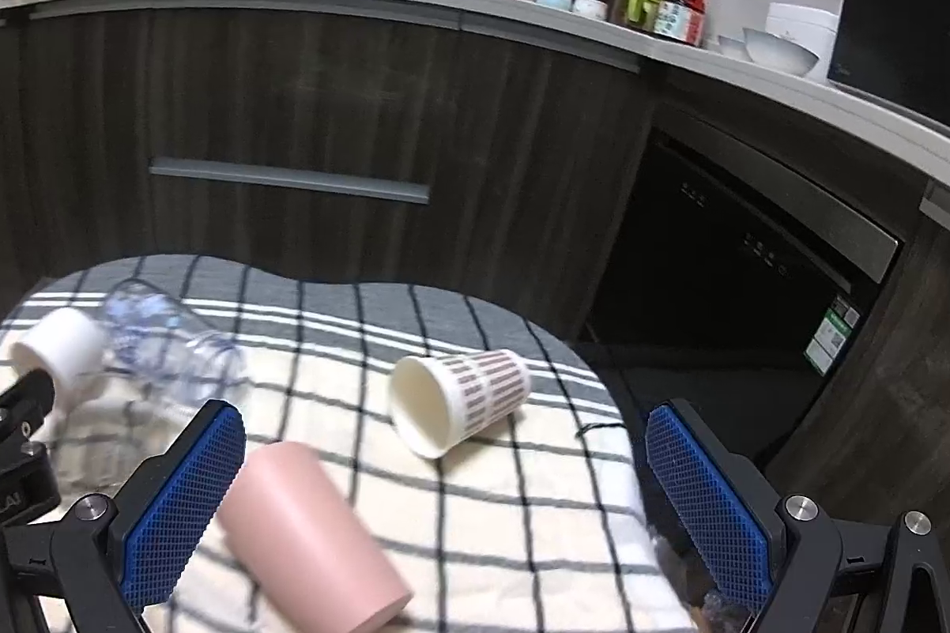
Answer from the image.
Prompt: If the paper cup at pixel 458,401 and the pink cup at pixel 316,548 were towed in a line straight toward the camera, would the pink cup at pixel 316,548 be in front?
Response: yes

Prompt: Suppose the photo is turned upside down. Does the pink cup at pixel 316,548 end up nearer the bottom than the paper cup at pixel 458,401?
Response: no

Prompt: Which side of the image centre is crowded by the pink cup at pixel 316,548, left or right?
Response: left

